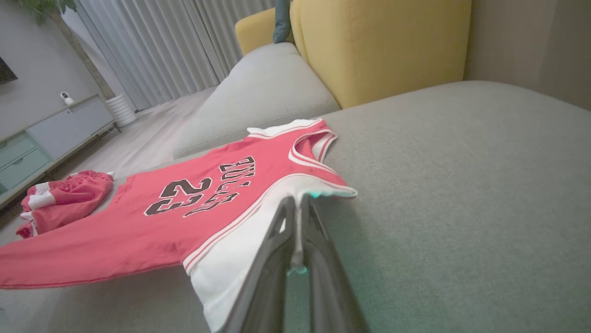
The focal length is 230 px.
**Question:** How far are the spot at pixel x=104, y=62 and the spot at pixel x=258, y=53 from each other?
A. 2.78 meters
B. 1.40 meters
**Answer:** A

**Question:** Say the depth of the spot at pixel x=76, y=37.
A. 5.29 meters
B. 2.78 meters
**Answer:** B

**Question:** How far is it from the spot at pixel x=419, y=317 over to the spot at pixel x=403, y=69?
A. 0.57 meters
B. 0.33 meters
**Answer:** A

